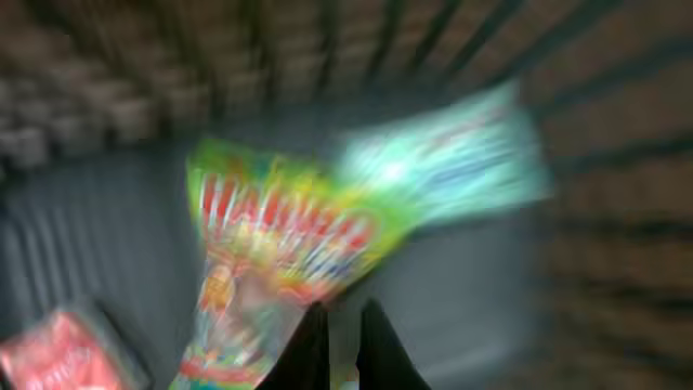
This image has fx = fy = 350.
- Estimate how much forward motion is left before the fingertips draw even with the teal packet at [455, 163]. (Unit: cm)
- 15.0 centimeters
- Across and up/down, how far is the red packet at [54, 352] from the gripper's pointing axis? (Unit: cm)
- 17.4 centimeters to the left, then 10.3 centimeters down
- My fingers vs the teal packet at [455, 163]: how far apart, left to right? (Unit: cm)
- 7.3 centimeters to the right
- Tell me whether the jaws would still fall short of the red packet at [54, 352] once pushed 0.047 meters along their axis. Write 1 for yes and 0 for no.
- 1
